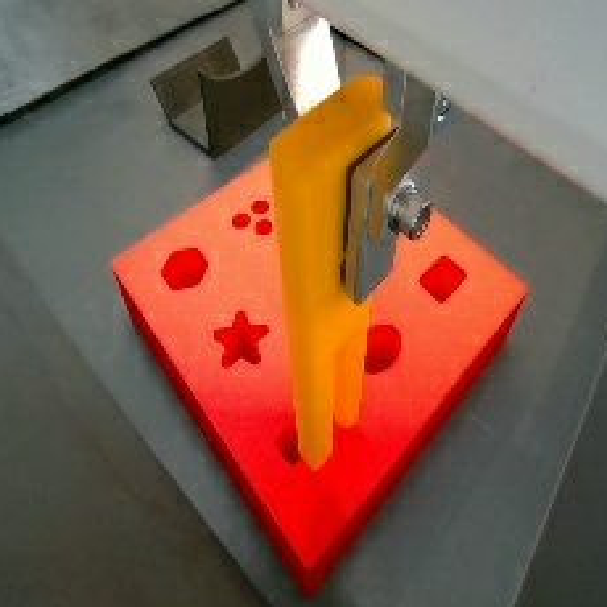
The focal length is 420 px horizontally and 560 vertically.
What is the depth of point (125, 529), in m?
0.226
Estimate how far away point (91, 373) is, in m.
0.314
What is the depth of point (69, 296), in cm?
36.3
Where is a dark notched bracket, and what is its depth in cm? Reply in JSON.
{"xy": [215, 104], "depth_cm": 43.4}
